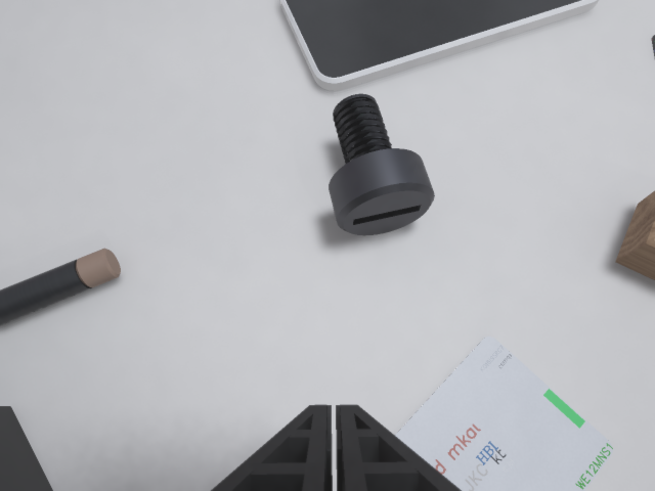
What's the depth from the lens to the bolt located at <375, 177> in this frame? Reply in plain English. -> The bolt located at <375, 177> sits about 14.7 cm away.
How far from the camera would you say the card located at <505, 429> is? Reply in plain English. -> I'd estimate 14.9 cm.
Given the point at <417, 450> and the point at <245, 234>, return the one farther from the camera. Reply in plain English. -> The point at <245, 234> is further away.
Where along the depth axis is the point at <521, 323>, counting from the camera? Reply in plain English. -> Around 16.4 cm.
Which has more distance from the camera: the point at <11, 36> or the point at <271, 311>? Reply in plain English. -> The point at <11, 36>, it's more distant.
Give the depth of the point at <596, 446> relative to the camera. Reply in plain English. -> Close to 14.6 cm.
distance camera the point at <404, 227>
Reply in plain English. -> It's roughly 18.1 cm from the lens.
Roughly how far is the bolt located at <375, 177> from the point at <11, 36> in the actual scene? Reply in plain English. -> About 22.6 cm apart.
